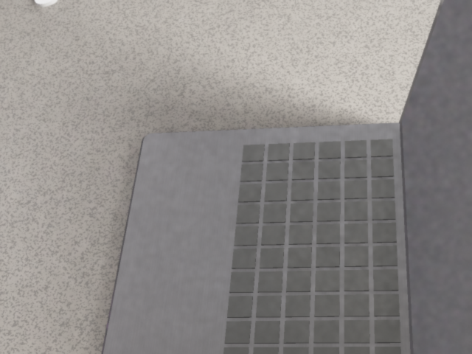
The estimated depth of the spot at pixel 394,97 from the camera is 71.1 centimeters.
The estimated depth of the spot at pixel 308,219 from the camera is 63.3 centimeters.
The vector from the spot at pixel 292,213 to the spot at pixel 282,245 has a length of 2.7 centimeters.
Measured from the camera, the spot at pixel 388,208 is 62.9 centimeters away.
The camera sees the spot at pixel 292,213 at a depth of 63.8 centimeters.
In camera coordinates, the spot at pixel 406,291 has a depth of 58.6 centimeters.
